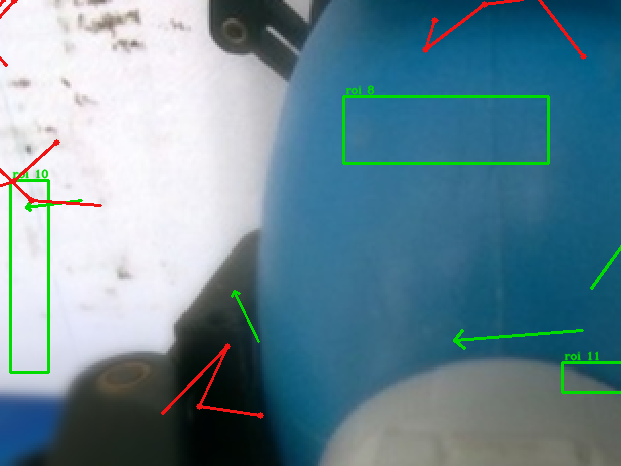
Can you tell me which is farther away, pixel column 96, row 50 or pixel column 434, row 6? Pixel column 96, row 50.
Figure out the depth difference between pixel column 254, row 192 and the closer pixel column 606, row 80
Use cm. 23.0 cm.
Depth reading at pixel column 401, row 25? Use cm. 7.5 cm.
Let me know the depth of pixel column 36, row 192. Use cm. 32.7 cm.
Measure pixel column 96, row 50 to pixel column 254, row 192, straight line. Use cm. 9.5 cm.
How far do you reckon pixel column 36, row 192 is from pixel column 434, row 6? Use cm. 29.6 cm.
